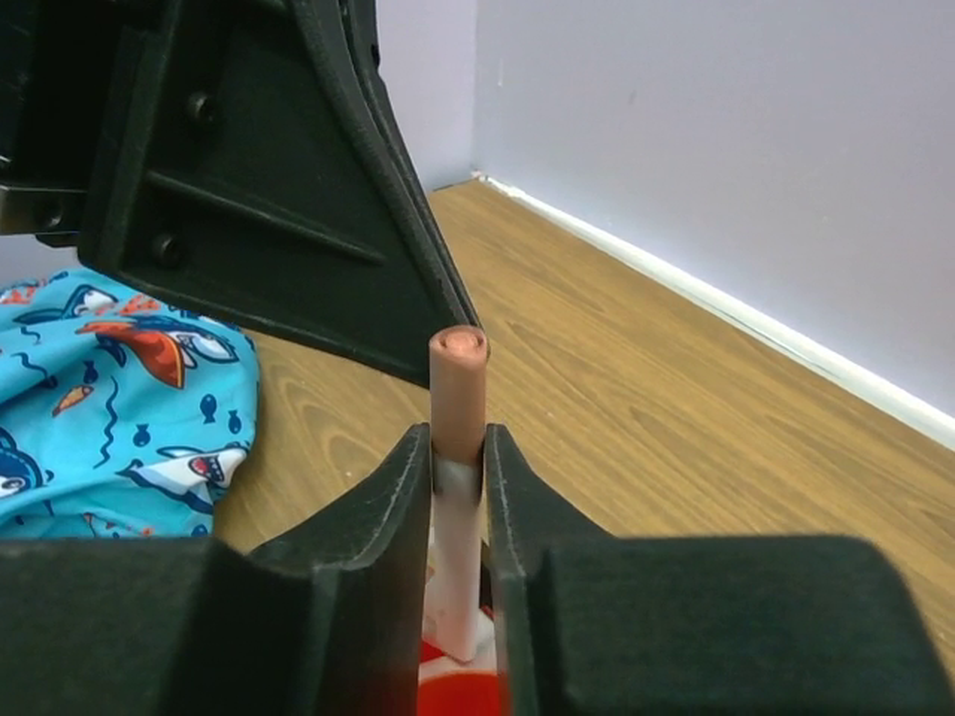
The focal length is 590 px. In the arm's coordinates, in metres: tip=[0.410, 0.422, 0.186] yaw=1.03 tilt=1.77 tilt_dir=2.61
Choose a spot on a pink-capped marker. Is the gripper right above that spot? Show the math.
Pink-capped marker: at (458, 373)
Spot straight below the gripper: (457, 438)
Offset right in the picture ≈ -0.001 m
Offset up in the picture ≈ -0.005 m (measured parallel to the ground, though from here the point appears above the landing spot)
Picture right, in the arm's axes = (cos(yaw), sin(yaw)) = (cos(1.03), sin(1.03)) = (0.515, 0.857)
Picture up, in the arm's axes = (-sin(yaw), cos(yaw)) = (-0.857, 0.515)
Move = offset right × picture right + offset up × picture up = -0.001 × (0.515, 0.857) + (-0.005) × (-0.857, 0.515) = (0.004, -0.003) m
Goal = tip + move = (0.410, 0.422) + (0.004, -0.003) = (0.414, 0.419) m
Length of the move = √(0.004² + (-0.003)²) = 0.005 m
Lined up (within 0.02 m)? 0.005 < 0.02, so yes
